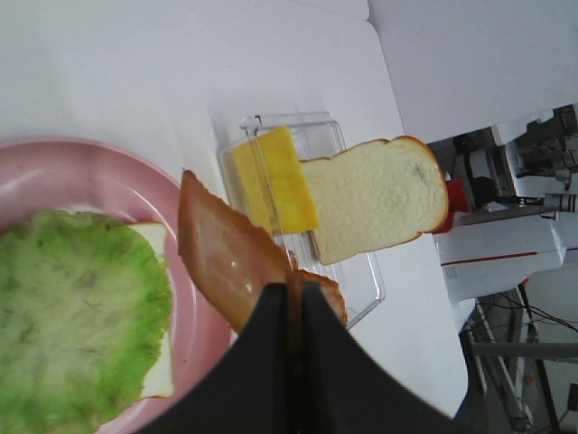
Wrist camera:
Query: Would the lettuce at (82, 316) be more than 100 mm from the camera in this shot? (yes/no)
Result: yes
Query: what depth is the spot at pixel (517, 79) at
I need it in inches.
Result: 24.0 in
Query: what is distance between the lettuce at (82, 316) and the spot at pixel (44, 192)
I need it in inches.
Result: 3.0 in
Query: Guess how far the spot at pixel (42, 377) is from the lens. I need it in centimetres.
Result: 21.9 cm
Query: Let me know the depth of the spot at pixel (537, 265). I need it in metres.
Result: 1.662 m
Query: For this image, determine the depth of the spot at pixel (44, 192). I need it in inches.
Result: 10.1 in
